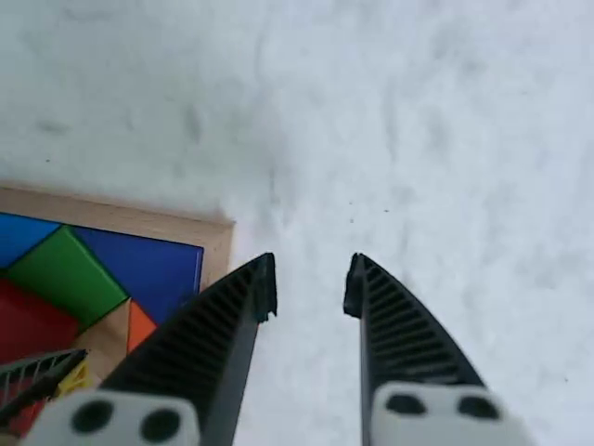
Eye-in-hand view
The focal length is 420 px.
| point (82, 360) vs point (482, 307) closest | Point (82, 360) |
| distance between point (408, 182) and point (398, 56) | 4.7cm |
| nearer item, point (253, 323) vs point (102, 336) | Point (253, 323) |
